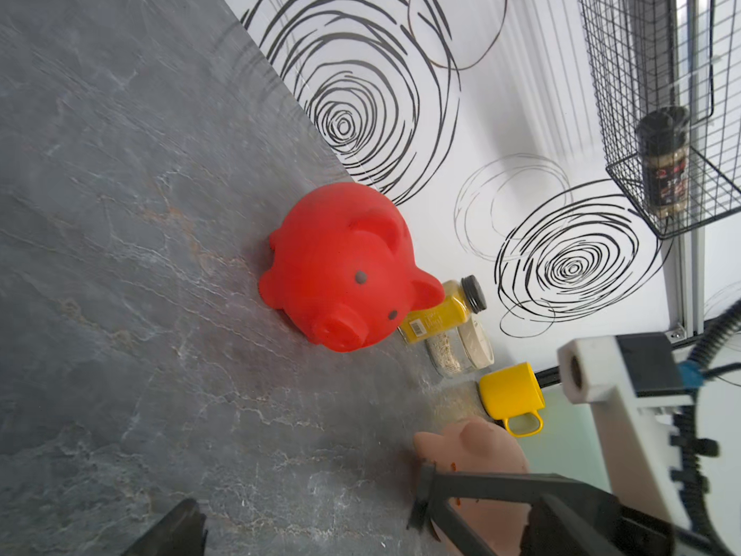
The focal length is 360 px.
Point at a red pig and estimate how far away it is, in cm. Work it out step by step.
Position in the image: (340, 265)
Opposite edges: (297, 203), (384, 338)
Size in the image = √((384 - 297)² + (338 - 203)²) = 161 px
Physical size ≈ 10.4 cm
Depth = focal length × physical size / size in the image = 360 × 10.4 / 161 = 23.3 cm
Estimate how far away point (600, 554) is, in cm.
6.9
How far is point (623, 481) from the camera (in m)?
0.18
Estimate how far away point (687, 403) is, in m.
0.17
